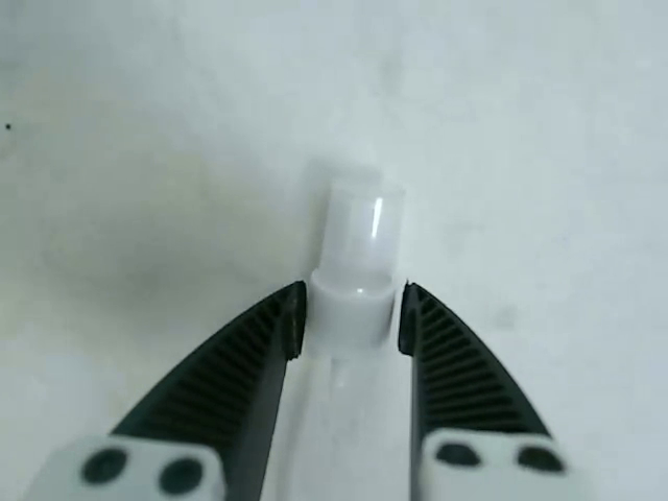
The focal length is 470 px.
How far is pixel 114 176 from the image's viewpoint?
0.12m

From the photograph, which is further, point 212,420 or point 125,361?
point 125,361

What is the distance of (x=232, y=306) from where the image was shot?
0.445ft

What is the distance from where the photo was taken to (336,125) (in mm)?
118

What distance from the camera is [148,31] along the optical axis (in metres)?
0.11

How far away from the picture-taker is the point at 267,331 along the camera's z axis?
0.11 m

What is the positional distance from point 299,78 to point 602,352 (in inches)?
4.75

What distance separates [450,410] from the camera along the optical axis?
0.09 m

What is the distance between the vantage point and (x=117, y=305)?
134 mm

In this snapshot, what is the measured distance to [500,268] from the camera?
0.439 ft

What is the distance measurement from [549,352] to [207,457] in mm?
110

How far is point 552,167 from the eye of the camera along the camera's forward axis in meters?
0.12

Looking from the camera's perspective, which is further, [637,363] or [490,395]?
[637,363]

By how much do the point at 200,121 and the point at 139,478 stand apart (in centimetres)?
8.0

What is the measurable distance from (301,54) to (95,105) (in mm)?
51

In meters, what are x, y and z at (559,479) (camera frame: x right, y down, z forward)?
(0.033, 0.035, 0.073)

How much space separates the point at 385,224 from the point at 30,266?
3.84 inches

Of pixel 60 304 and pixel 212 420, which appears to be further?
pixel 60 304

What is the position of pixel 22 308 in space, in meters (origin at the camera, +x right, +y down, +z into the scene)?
(-0.091, 0.016, 0.134)

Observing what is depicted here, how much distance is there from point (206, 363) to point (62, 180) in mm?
63

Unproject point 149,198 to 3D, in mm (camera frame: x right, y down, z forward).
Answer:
(-51, -14, 123)
